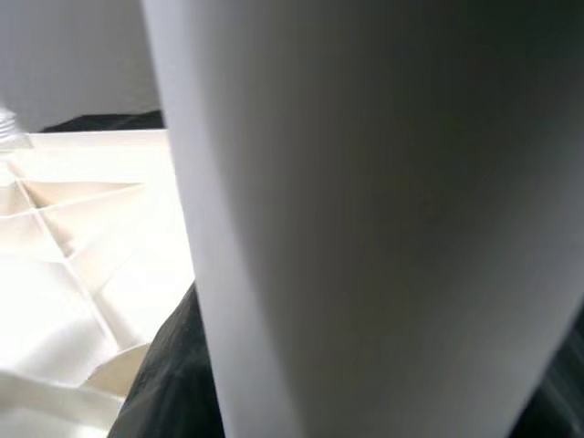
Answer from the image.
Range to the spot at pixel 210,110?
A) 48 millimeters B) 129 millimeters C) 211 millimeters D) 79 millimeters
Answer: A) 48 millimeters
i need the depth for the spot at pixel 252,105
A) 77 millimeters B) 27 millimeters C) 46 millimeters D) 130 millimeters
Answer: C) 46 millimeters
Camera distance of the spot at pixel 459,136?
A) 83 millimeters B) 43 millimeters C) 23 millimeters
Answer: B) 43 millimeters
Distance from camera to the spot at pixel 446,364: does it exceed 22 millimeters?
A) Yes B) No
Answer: A) Yes
